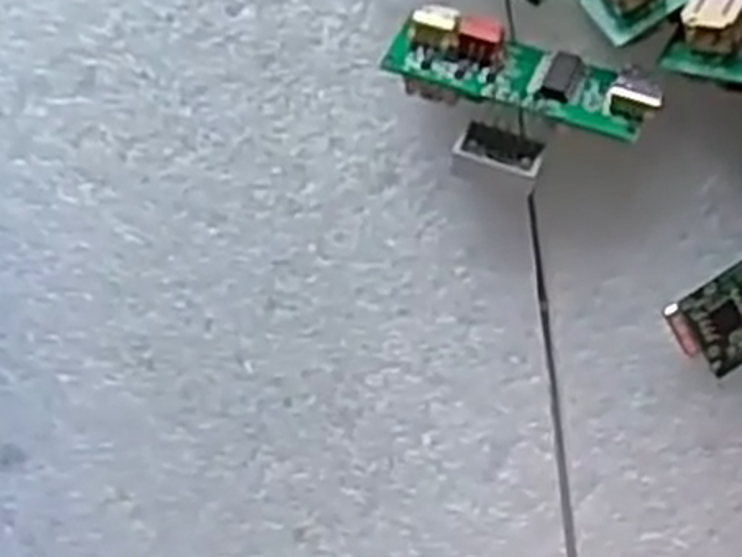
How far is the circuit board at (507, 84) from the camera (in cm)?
17.6
